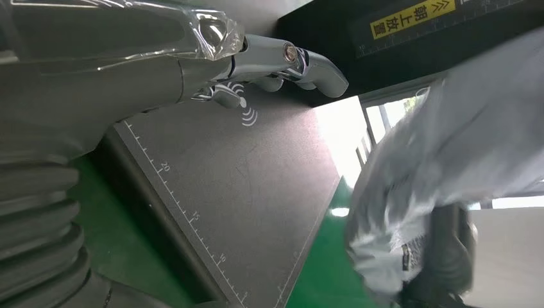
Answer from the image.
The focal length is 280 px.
the point at (90, 240) camera depth: 0.20m.
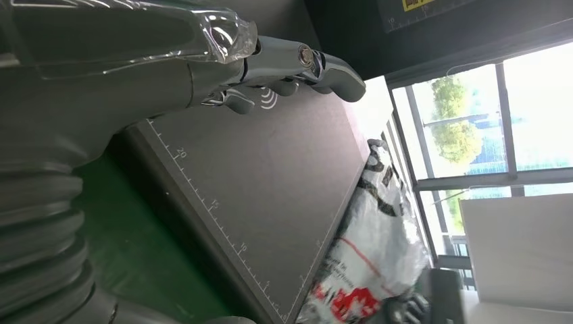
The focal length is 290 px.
the point at (165, 308) camera depth: 0.24m.
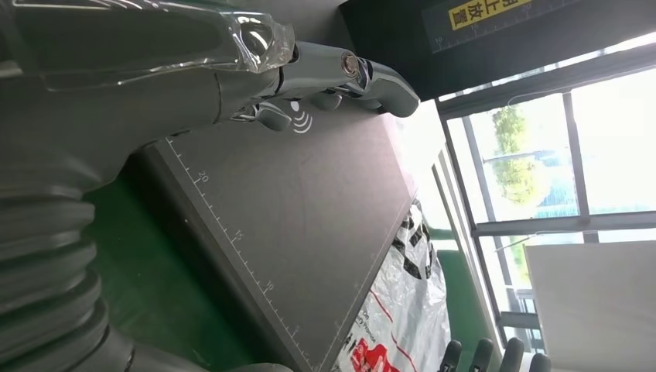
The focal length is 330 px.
the point at (107, 287) camera depth: 0.21m.
